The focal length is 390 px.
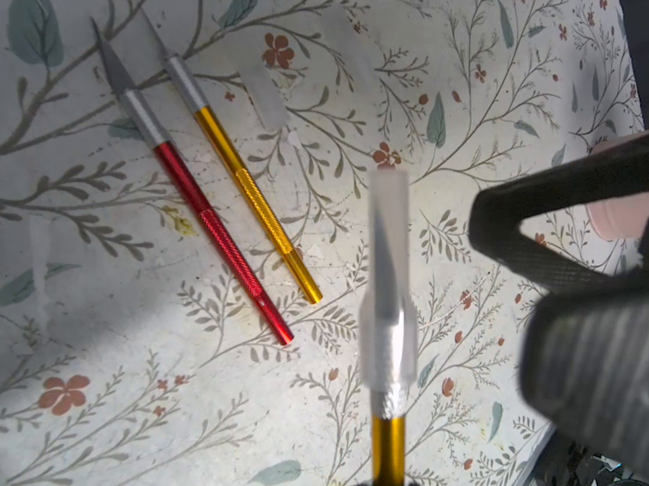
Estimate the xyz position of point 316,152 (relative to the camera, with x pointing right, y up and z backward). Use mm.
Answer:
(-2, 42, -208)

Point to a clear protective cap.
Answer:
(387, 289)

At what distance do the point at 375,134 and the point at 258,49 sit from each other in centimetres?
7.1

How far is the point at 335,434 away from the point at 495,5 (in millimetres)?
298

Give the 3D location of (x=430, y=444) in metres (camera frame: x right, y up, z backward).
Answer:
(0.068, -0.121, -0.231)

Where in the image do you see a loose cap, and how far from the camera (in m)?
(263, 96), 0.192 m

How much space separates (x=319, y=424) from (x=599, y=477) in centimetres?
31.3

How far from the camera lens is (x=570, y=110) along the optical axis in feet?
1.093

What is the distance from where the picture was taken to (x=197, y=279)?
0.578ft

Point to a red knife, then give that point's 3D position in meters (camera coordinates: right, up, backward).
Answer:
[214, 230], at (-0.045, 0.004, -0.176)

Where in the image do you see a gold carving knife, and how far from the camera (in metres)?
(387, 458), 0.079 metres

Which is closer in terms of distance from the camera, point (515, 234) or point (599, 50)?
point (515, 234)

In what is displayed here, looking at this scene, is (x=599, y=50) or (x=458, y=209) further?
(x=599, y=50)

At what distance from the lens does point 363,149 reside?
0.729 feet

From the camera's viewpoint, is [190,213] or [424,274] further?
[424,274]

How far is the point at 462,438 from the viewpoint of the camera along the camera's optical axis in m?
0.246

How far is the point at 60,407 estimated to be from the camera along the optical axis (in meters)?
0.151

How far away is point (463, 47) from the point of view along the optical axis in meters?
0.268

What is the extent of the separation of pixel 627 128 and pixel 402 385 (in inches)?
18.29

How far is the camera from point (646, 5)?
16.40 inches

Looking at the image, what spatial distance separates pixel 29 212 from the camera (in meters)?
0.153
